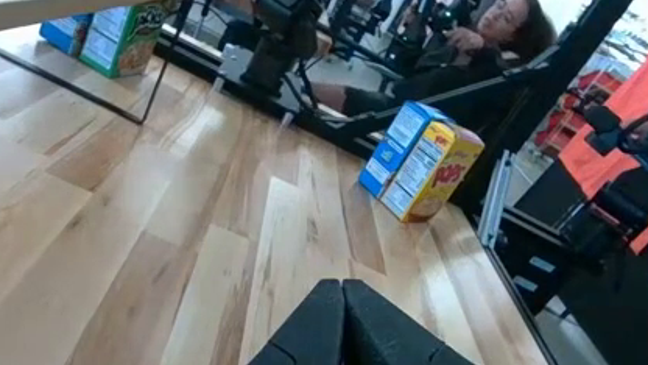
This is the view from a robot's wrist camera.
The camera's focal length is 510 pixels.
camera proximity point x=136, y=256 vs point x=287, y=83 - Point x=136, y=256.
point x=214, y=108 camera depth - 643 millimetres.
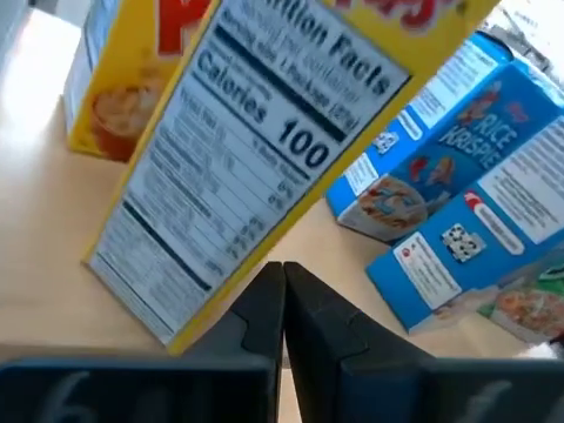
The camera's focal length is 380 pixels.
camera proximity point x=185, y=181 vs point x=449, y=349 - Point x=185, y=181.
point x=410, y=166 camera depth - 216 millimetres.
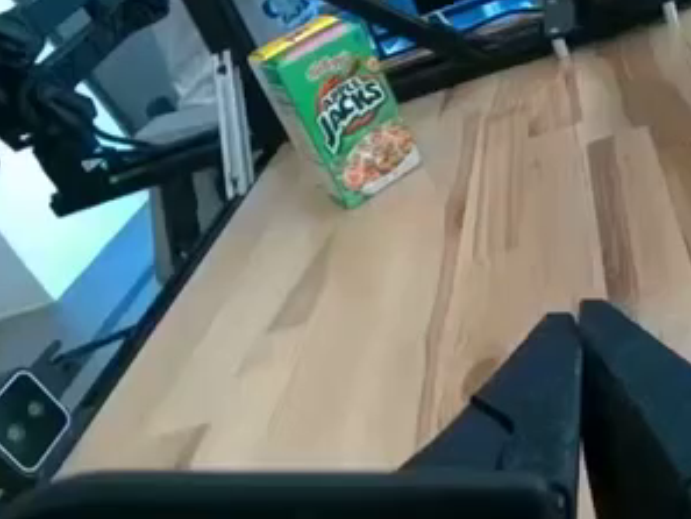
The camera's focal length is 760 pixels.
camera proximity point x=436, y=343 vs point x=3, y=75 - Point x=436, y=343.
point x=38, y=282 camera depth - 3149 millimetres.
